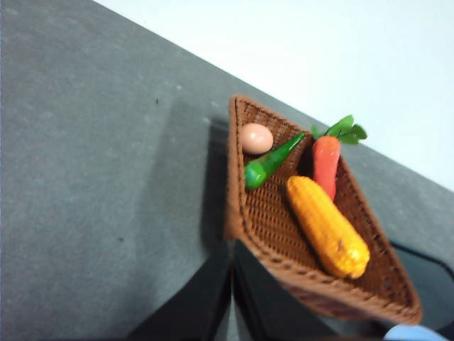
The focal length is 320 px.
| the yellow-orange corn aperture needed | 4.5 cm |
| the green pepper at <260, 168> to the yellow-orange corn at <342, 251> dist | 12.2 cm |
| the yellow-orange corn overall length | 13.6 cm |
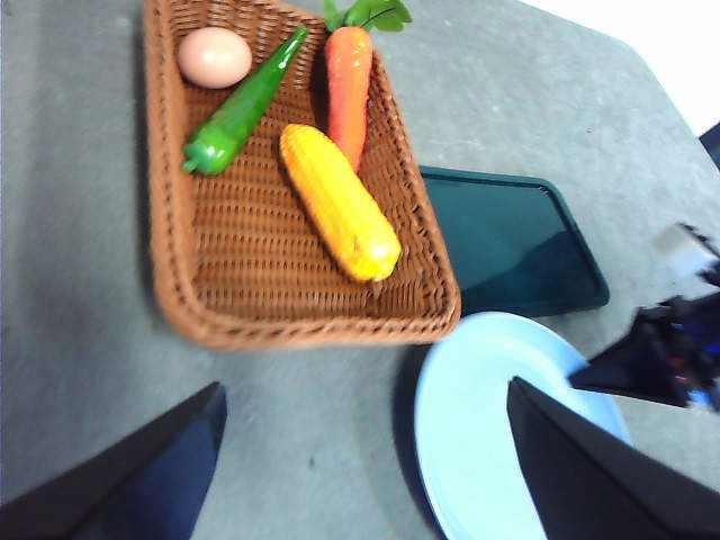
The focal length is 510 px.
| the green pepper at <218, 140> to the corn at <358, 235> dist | 11.3 cm |
